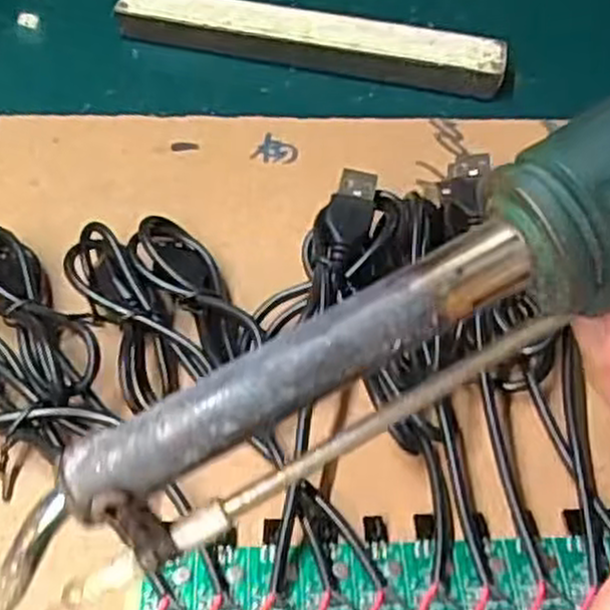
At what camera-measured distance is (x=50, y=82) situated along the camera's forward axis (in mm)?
410

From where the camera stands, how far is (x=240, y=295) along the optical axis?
0.268 meters

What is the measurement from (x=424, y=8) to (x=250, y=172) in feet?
0.684

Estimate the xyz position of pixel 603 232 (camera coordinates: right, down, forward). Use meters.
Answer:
(0.046, -0.011, 0.122)

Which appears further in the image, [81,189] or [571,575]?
[81,189]

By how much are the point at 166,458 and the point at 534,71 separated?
350 mm

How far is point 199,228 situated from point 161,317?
0.053 m

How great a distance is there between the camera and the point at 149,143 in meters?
0.311

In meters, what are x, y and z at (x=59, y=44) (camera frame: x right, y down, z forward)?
(-0.137, -0.146, 0.429)

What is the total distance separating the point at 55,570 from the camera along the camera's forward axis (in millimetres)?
204

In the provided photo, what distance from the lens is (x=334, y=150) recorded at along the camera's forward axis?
31.4 cm

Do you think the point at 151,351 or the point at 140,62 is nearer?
the point at 151,351

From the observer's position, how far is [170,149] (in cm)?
30.9

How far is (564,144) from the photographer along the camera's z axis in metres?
0.130

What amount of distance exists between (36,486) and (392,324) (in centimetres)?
13.6

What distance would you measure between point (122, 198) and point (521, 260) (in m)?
0.194

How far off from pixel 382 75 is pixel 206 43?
9.4 cm

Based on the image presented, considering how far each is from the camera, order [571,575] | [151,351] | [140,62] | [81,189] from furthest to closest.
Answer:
[140,62], [81,189], [151,351], [571,575]

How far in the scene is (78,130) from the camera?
0.312 meters

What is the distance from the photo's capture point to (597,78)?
0.403 meters

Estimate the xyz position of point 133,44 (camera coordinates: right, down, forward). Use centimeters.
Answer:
(-9.2, -14.0, 41.2)

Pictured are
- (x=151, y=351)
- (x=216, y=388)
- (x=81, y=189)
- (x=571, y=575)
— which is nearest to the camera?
(x=216, y=388)
